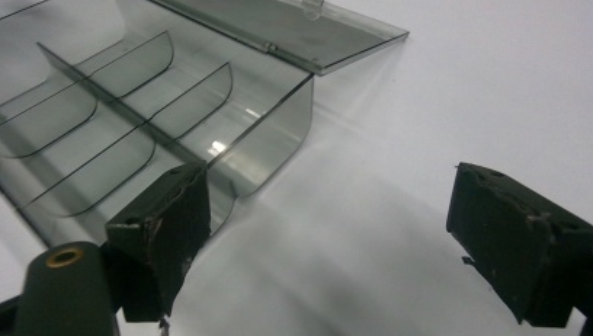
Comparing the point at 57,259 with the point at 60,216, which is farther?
the point at 60,216

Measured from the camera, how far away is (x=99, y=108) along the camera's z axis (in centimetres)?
20.0

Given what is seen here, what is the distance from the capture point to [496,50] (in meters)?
0.229

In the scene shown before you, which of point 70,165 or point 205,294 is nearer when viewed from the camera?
point 205,294

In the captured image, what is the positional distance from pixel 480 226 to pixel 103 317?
83mm

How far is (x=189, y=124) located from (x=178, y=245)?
12.9cm

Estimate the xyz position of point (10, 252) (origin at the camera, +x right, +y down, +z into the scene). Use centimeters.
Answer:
(-13.5, 4.0, 14.8)

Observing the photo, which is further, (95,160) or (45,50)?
(45,50)

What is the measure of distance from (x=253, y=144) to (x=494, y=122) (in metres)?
0.148

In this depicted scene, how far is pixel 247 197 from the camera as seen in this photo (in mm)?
162

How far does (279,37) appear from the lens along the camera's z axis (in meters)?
0.242

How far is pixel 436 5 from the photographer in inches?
10.52

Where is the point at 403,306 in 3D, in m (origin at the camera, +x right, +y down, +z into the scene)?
(0.044, 0.057, 0.130)

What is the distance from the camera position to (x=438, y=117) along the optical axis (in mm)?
191

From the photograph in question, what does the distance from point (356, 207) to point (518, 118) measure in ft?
0.393

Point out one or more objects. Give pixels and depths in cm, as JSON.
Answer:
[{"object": "box", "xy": [137, 122], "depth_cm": 19.1}]

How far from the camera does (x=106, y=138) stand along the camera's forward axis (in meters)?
0.185

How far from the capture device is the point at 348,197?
16.0 centimetres
